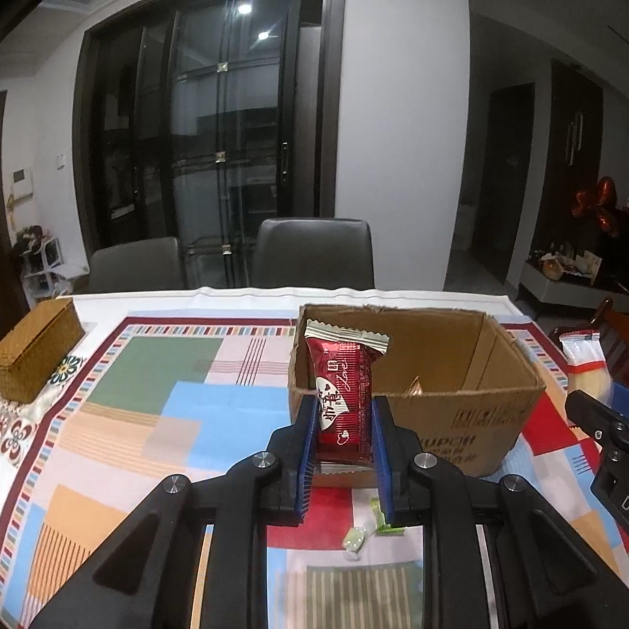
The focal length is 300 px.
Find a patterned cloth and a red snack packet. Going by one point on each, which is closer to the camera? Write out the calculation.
Patterned cloth: pixel (173, 396), depth ~ 39.4 cm
Red snack packet: pixel (343, 354), depth ~ 11.6 cm
Comparison: 11.6 < 39.4
Closer: red snack packet
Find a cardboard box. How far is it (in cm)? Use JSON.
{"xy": [477, 418], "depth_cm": 23.4}
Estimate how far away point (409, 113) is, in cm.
104.6
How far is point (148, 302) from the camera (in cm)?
63.9
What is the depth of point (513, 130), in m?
2.149
